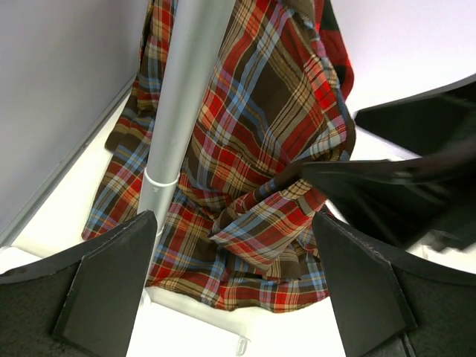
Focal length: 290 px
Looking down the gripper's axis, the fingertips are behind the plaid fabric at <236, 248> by 9.4 centimetres.
